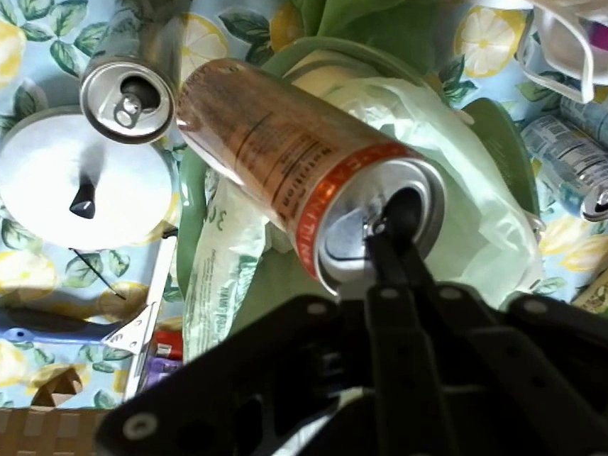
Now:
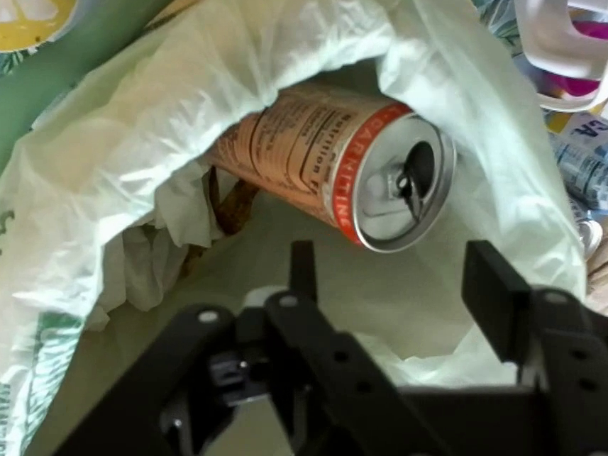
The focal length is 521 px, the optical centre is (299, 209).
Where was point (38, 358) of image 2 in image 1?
[239, 276]
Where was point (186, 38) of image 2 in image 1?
hidden
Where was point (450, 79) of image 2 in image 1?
[427, 135]
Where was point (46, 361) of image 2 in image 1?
[242, 277]
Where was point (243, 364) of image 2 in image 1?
on the gripper
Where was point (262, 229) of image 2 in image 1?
hidden
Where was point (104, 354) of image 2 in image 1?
[261, 280]
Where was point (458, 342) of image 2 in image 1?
[464, 269]
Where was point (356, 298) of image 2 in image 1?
hidden
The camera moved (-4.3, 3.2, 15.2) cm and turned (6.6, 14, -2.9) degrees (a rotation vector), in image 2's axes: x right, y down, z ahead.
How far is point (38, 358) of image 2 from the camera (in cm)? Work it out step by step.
Same point in image 1: (239, 276)
Lens distortion: small
Without the rotation = (239, 276) rotated by (-6.6, -14, 2.9) degrees = (95, 338)
Shift in x = 95 - 38 = 57 px
Pixels from centre = 95 - 299 = -204 px
Depth = (focal length * move right - pixels from centre * move ahead) / shift = (521 * (-4.3) - (-204) * 15.2) / 57 = (-2240.3 - (-3100.8)) / 57 = 860.5 / 57 = 15.1 cm
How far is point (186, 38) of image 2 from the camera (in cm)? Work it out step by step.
Same point in image 1: hidden, so can't triangulate
Estimated depth: about 13.5 cm
